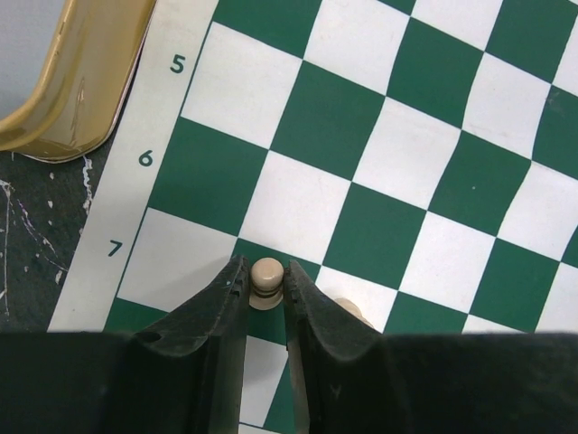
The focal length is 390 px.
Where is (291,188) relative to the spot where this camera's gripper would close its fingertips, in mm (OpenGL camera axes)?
(10, 31, -10)

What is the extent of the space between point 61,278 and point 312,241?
0.10 metres

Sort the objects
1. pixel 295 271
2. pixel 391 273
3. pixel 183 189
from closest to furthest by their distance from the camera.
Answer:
pixel 295 271 < pixel 183 189 < pixel 391 273

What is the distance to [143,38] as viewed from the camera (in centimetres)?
14.2

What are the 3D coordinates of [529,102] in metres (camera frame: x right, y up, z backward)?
(0.107, 0.051, -0.178)

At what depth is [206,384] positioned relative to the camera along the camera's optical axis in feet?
0.21

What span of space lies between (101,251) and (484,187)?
0.16 m

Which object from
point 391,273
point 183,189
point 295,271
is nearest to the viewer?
point 295,271

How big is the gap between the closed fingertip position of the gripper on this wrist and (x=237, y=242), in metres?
0.02

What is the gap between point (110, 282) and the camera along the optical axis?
0.15 m

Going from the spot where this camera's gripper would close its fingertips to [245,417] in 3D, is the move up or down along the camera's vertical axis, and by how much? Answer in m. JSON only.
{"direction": "down", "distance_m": 0.065}

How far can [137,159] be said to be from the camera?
0.15 metres

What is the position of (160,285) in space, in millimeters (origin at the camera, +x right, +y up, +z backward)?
(-51, -27, -151)

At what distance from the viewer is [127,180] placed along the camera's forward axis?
0.15 m

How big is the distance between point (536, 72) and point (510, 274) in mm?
91

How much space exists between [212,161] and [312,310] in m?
0.08

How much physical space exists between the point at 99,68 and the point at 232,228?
72mm

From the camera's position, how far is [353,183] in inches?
6.45

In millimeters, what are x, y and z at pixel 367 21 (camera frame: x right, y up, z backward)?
(32, 79, -160)

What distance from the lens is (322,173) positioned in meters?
0.16

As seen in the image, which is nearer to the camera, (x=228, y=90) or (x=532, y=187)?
(x=228, y=90)

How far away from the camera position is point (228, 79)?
150 millimetres

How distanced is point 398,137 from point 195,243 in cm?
9.5

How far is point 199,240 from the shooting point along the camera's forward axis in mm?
153

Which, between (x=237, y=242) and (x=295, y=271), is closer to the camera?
(x=295, y=271)

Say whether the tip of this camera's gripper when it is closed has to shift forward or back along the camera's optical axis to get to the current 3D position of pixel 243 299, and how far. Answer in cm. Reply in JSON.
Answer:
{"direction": "back", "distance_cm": 2.5}

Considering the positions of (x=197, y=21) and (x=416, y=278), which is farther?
(x=416, y=278)
